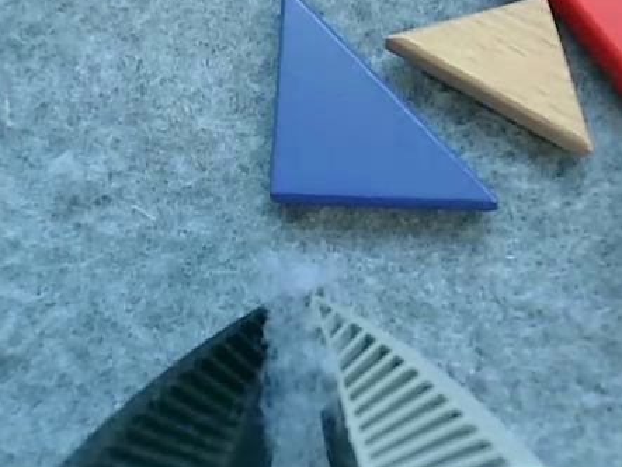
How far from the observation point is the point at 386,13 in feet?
0.44

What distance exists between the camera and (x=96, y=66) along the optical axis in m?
0.14

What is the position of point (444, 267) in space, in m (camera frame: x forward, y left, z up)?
(0.130, -0.027, -0.007)

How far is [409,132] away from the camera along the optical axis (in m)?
0.12

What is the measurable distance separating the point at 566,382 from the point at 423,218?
4.3 cm

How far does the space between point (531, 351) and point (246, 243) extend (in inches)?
2.44

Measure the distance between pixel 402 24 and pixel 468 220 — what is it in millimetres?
44

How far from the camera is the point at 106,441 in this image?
89 millimetres

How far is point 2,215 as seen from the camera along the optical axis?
0.14m

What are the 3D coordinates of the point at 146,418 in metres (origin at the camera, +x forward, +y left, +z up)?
(0.094, 0.024, -0.027)

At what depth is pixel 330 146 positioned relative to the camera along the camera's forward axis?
125mm

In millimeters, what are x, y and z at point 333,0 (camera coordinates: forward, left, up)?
(136, -5, 51)

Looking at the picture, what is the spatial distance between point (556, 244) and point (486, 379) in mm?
31

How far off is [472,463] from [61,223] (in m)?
0.10

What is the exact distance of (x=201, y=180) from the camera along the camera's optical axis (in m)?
0.14

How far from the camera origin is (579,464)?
0.12m

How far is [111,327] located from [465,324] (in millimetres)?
73

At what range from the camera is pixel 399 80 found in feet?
0.44
